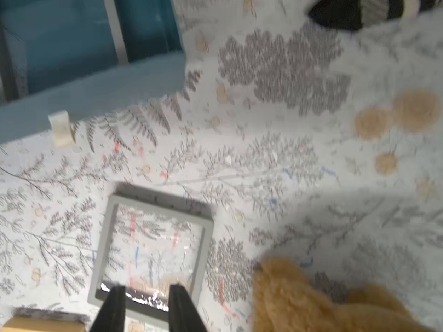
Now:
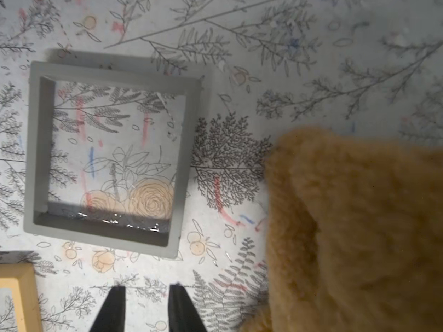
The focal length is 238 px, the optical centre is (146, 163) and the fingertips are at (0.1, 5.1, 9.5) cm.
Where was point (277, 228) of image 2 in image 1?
[257, 327]
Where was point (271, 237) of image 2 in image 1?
[254, 331]
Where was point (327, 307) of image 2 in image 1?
out of view
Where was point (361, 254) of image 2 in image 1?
out of view
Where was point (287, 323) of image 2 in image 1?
out of view
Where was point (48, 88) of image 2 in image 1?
[116, 208]
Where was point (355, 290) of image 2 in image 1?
out of view
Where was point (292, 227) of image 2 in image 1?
[266, 328]
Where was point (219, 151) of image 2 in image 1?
[223, 262]
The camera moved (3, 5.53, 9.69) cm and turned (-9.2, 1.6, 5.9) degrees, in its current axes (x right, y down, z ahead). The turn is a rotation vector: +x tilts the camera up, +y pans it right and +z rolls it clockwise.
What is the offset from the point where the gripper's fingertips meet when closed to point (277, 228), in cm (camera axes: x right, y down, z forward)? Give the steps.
Match in image 1: (257, 327)
Lens distortion: small, but non-square pixels can throw off triangulation
Depth by eye ~ 13.6 cm
Right of the camera ~ 7.5 cm
Down from the camera ~ 3.5 cm
Offset = (right, down, depth) - fingertips = (7.5, 3.5, 13.6) - (0.1, 5.1, 9.5) = (7.4, -1.6, 4.1) cm
If I closed now, would that point be between the fingertips? no
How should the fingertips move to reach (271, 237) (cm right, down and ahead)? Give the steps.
Match in image 1: (254, 331)
Lens distortion: small, but non-square pixels can throw off triangulation
Depth by eye ~ 14.1 cm
Right of the camera ~ 7.4 cm
Down from the camera ~ 4.1 cm
Offset = (right, down, depth) - fingertips = (7.4, 4.1, 14.1) - (0.1, 5.1, 9.5) = (7.3, -1.0, 4.6) cm
If I closed now, would that point be between the fingertips? no
